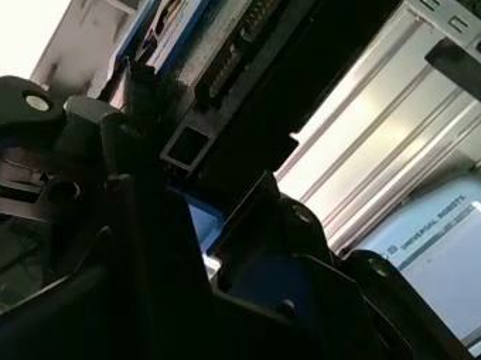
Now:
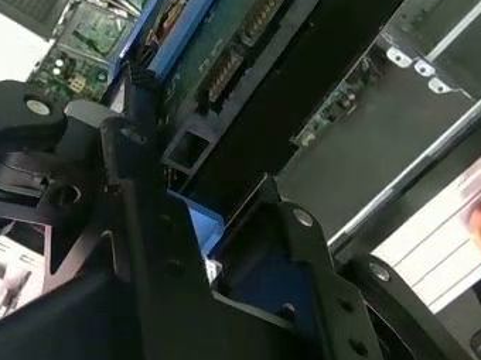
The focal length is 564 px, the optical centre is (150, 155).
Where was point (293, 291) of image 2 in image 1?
on the gripper
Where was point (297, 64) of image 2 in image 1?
moved
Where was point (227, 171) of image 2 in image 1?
moved
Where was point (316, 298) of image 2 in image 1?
on the gripper
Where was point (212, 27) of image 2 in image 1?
moved
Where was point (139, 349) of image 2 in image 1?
on the gripper
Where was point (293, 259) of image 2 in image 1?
on the gripper
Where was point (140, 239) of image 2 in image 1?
on the gripper
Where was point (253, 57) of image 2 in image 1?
moved
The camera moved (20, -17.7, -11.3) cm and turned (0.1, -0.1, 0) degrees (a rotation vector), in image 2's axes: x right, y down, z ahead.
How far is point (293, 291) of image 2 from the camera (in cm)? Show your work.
In image 1: it moves with the camera, so can't triangulate
Depth ≈ 9.8 cm
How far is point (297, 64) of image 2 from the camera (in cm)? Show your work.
In image 1: it moved, so can't triangulate
Depth ≈ 11.1 cm
